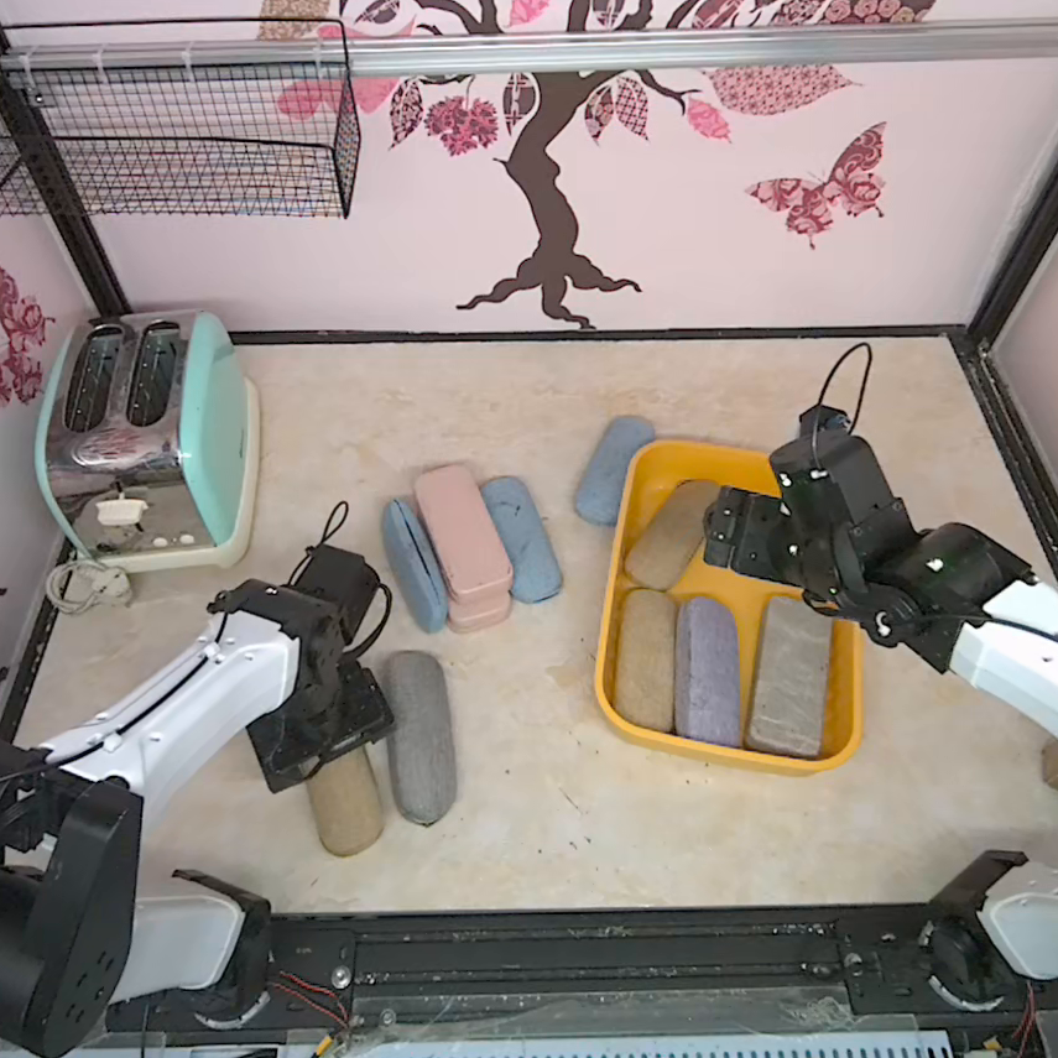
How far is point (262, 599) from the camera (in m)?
0.64
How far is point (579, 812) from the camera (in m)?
0.84
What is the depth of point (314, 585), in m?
0.72
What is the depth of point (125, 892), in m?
0.45
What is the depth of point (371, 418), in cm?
115.6
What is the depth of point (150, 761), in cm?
47.4
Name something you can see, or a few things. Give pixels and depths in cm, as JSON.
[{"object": "white toaster power cord", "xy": [74, 587], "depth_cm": 99.0}, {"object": "mint chrome toaster", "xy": [146, 426], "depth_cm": 89.6}]
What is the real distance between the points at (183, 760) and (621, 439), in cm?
67.8
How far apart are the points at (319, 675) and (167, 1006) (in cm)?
33.4
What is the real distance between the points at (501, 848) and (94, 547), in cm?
52.2
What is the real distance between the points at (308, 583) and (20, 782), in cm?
28.2
